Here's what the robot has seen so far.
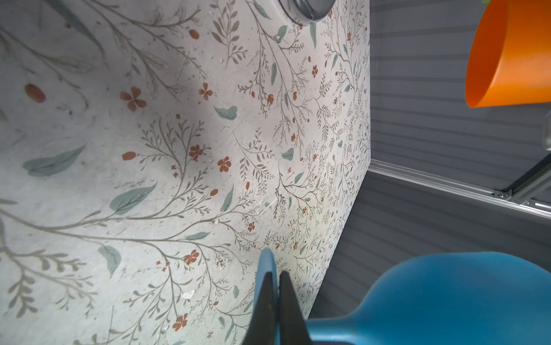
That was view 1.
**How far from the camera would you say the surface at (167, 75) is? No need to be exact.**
14 cm

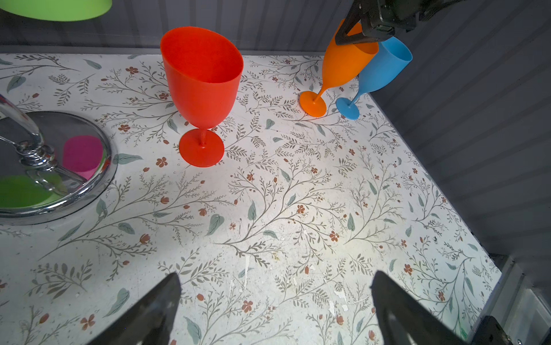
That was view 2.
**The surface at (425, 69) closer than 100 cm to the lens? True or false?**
true

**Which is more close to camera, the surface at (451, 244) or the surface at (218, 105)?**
the surface at (218, 105)

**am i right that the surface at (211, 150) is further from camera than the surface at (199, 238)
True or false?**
true

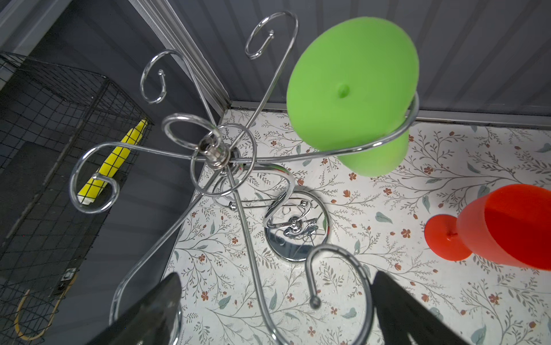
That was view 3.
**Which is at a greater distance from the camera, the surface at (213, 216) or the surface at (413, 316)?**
the surface at (213, 216)

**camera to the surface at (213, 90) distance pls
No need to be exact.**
57 cm

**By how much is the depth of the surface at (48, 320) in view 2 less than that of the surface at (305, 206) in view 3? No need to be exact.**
24 cm

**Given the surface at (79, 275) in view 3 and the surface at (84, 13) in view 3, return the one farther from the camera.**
the surface at (79, 275) in view 3

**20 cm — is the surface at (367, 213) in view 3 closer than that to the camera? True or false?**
false

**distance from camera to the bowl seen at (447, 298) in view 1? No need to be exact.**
9 cm

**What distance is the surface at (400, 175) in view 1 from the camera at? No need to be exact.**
83 cm

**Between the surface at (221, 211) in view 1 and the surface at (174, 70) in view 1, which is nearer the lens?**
the surface at (174, 70) in view 1

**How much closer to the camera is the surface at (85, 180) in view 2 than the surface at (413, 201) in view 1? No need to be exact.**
52 cm

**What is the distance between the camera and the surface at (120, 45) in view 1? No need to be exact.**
12 cm

